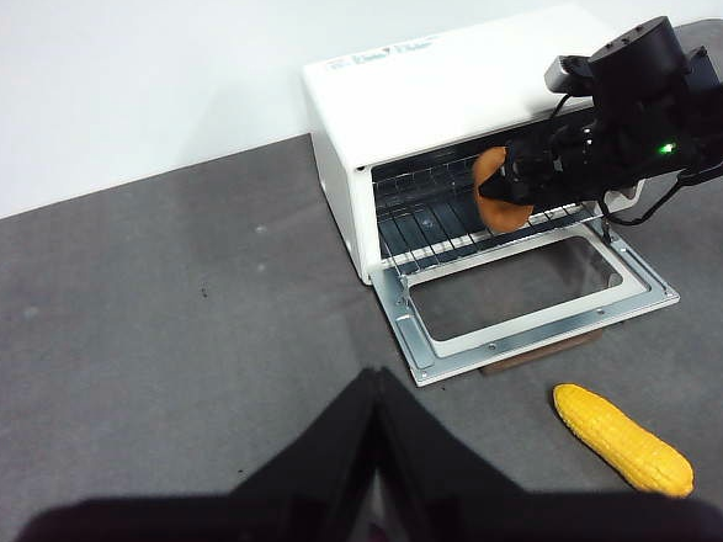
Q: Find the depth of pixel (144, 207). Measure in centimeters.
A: 82.4 centimeters
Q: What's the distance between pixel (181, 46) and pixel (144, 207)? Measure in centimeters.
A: 23.1 centimeters
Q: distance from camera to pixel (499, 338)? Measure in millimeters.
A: 559 millimeters
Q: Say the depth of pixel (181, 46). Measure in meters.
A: 0.756 meters
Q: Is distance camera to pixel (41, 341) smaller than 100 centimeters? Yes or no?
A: yes
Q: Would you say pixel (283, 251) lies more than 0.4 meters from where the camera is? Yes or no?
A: yes
